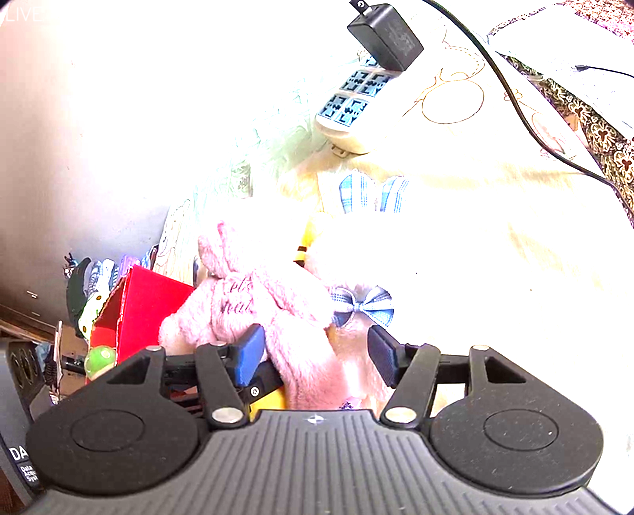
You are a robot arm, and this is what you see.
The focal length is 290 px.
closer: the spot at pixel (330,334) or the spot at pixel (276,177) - the spot at pixel (330,334)
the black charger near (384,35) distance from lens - 8.0 inches
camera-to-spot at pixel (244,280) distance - 6.3 inches
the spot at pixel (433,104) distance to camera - 9.6 inches
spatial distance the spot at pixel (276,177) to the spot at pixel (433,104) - 8.9 inches
